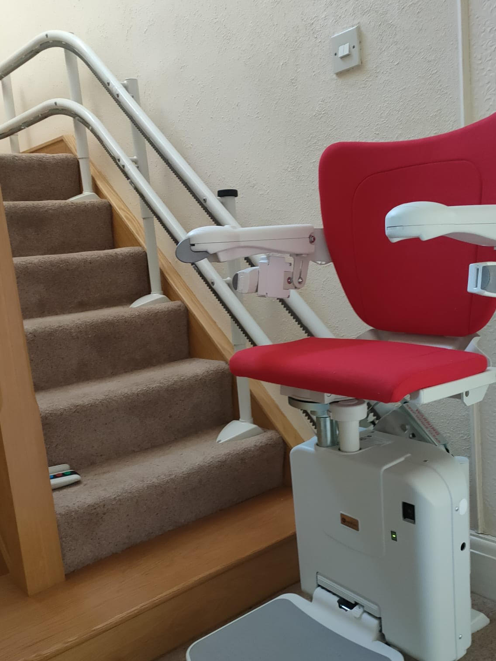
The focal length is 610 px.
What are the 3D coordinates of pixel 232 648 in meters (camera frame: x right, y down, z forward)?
(-0.03, 0.65, 1.21)

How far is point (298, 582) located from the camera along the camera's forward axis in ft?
5.37

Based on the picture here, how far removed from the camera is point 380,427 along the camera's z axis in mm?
1355

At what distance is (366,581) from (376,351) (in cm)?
48

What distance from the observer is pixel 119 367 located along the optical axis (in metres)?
2.14

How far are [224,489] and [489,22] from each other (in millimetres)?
1368

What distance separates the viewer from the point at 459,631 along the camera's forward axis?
1.15 m

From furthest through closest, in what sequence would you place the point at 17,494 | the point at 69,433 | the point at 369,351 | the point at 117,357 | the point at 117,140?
the point at 117,140
the point at 117,357
the point at 69,433
the point at 17,494
the point at 369,351

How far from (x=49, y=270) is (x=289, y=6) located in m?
1.19

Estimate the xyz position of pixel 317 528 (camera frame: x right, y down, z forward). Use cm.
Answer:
(15, 43, 131)

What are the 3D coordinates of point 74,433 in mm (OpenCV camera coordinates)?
(-504, 302, 1772)

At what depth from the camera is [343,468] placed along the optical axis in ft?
3.99

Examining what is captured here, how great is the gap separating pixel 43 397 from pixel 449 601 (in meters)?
1.29

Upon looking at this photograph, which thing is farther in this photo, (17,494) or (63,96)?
(63,96)

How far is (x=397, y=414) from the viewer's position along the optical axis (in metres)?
1.31

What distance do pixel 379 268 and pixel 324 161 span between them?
0.27 meters

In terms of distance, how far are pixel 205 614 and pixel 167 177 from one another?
63.9 inches

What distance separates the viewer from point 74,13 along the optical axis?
9.42 feet

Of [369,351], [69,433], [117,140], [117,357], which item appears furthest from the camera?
[117,140]

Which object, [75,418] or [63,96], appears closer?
[75,418]

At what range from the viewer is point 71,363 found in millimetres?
2028

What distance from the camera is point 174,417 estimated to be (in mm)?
1983

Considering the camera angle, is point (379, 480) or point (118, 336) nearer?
point (379, 480)
